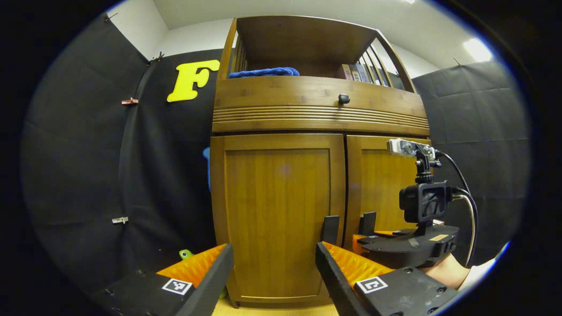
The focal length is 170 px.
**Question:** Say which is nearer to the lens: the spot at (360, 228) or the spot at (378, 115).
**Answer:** The spot at (360, 228) is closest.

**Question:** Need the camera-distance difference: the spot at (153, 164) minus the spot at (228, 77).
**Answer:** It's 28.7 cm deeper.

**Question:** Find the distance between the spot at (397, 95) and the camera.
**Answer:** Around 36.5 cm.

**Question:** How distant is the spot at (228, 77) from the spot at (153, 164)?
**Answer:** 64.6 cm

